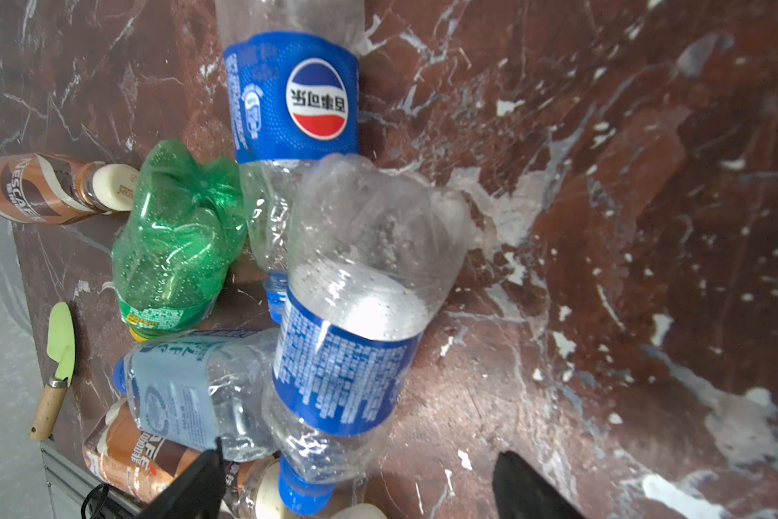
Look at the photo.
If depth is the z coordinate along the optical axis, pointing away from the lens, is the depth of the brown bottle at (49, 189) higher than that of the Pepsi bottle at (288, 37)?
yes
If the brown bottle at (49, 189) were nudged slightly rightward in the image, would it get farther sideways from the Pepsi bottle at (288, 37)?
no
Should the camera pan right to bring the brown bottle at (49, 189) to the centre of the shot?
no
